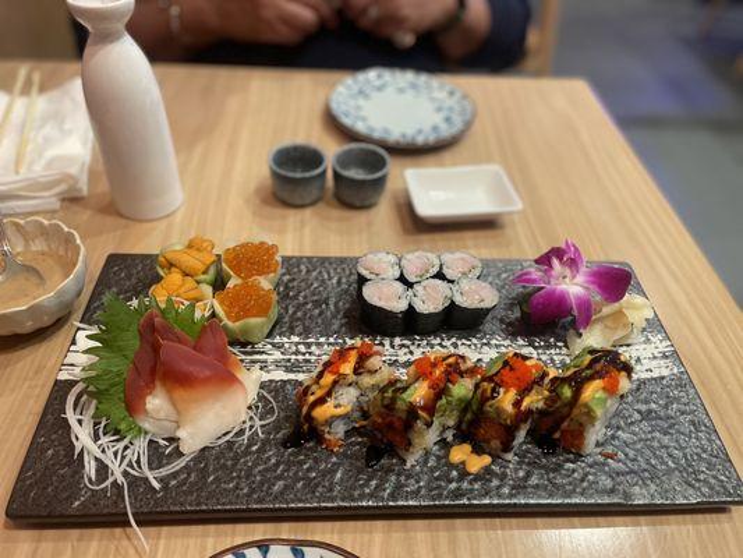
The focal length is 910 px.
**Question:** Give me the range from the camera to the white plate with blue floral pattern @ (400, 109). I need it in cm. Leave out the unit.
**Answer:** 77.1

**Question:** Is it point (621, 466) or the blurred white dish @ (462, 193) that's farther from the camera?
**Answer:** blurred white dish @ (462, 193)

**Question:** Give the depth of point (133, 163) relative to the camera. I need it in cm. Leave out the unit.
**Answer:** 61.2

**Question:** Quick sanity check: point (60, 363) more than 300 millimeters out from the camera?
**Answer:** Yep

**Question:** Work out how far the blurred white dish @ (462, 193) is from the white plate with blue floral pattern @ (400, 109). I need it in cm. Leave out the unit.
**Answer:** 12.3

